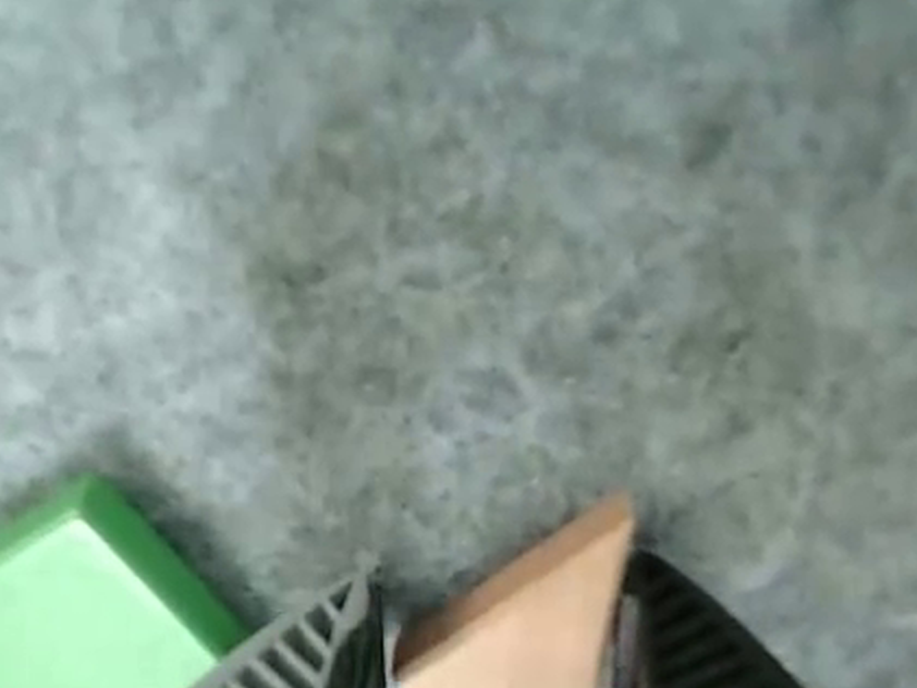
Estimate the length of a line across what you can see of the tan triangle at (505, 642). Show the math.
Physical size ≈ 2.2 cm
Endpoints: (418, 624), (599, 663)
Apparent size = sqrt((599 - 418)^2 + (663 - 624)^2) = 185 px
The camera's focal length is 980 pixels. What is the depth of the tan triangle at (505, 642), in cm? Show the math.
Depth = focal length * physical size / apparent size = 980 * 2.2 / 185 = 11.7 cm
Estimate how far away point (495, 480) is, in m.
0.112
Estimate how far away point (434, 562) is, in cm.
11.8
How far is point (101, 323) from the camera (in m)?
0.100
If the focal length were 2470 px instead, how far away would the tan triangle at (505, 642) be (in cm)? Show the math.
Depth = focal length * physical size / apparent size = 2470 * 2.2 / 185 = 29.4 cm
